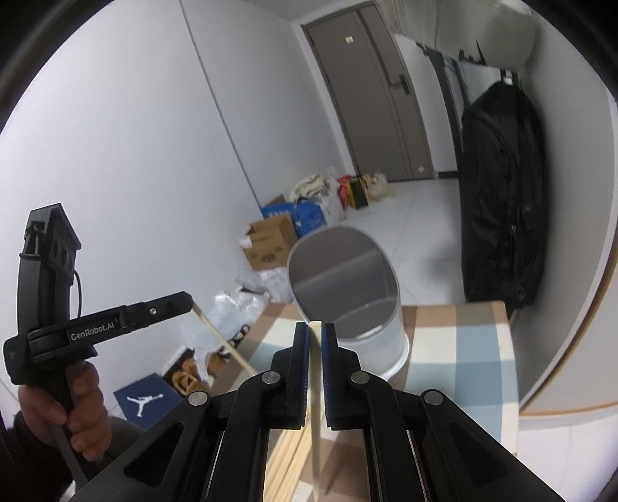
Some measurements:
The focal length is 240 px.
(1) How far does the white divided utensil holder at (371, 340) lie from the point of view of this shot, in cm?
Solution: 22.1
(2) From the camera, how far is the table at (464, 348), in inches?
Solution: 10.3
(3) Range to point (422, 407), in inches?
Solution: 2.5
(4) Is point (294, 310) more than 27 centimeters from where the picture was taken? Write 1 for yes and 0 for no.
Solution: 1
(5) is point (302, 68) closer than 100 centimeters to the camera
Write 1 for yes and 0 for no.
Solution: 0
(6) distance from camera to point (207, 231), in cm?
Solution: 111.1
